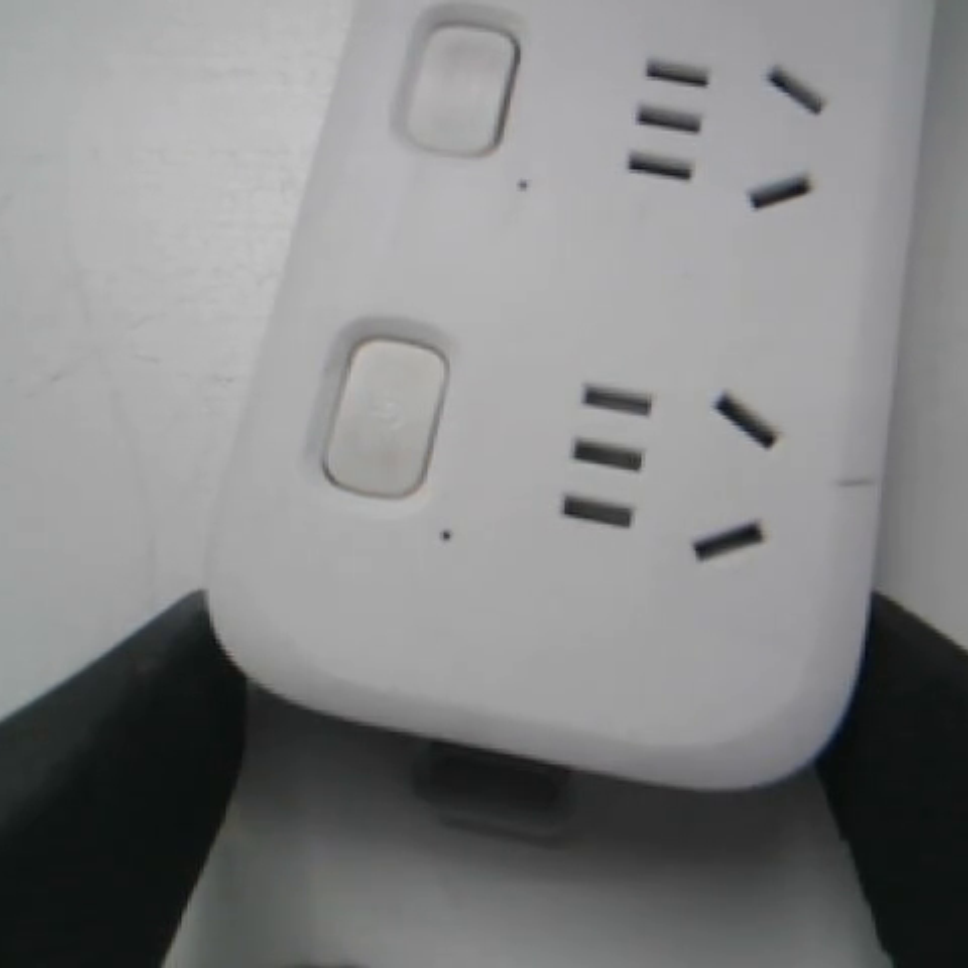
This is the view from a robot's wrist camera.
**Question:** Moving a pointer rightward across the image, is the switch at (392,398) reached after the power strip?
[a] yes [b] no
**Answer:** [b] no

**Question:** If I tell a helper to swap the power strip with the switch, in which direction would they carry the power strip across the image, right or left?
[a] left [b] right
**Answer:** [a] left

